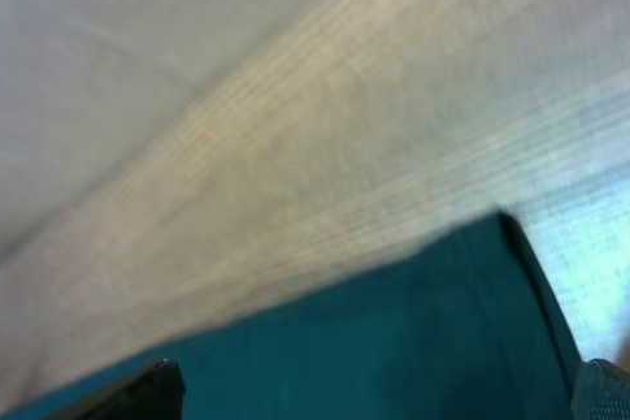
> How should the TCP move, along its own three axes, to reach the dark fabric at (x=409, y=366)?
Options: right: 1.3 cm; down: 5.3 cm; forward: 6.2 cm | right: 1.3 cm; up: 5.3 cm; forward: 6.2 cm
right: 1.3 cm; down: 5.3 cm; forward: 6.2 cm
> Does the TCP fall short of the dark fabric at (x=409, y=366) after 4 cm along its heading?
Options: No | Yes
Yes
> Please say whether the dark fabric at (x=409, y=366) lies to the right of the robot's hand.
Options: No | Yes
Yes
